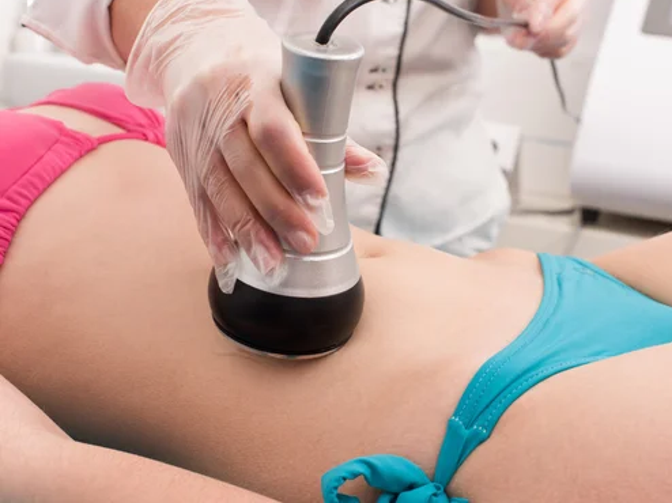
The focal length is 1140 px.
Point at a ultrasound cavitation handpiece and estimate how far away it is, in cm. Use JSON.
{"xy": [332, 265], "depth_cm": 62.5}
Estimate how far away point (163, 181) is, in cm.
78.3
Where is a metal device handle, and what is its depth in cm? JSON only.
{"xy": [324, 114], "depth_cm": 58.3}
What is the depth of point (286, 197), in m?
0.599
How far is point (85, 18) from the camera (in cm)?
75.6
